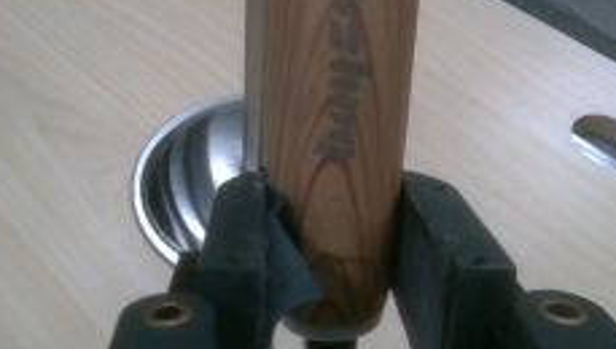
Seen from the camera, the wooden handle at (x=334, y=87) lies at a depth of 0.090 m.
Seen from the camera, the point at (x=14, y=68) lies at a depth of 0.394 m.
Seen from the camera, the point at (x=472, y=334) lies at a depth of 0.077 m.
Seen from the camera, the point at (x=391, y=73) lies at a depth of 0.091 m.
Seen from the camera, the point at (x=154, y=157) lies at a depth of 0.357 m.
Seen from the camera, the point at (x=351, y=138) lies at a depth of 0.092 m.
